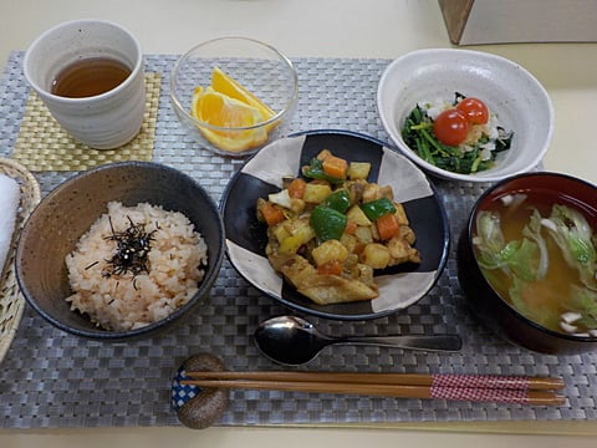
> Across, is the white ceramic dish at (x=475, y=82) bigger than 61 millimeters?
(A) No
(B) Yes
B
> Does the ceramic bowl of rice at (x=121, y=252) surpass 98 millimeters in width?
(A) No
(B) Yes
B
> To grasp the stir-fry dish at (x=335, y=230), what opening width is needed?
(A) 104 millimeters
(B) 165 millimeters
A
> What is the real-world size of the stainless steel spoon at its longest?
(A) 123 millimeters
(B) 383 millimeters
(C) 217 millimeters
A
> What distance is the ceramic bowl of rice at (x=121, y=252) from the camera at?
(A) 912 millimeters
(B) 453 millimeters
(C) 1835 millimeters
B
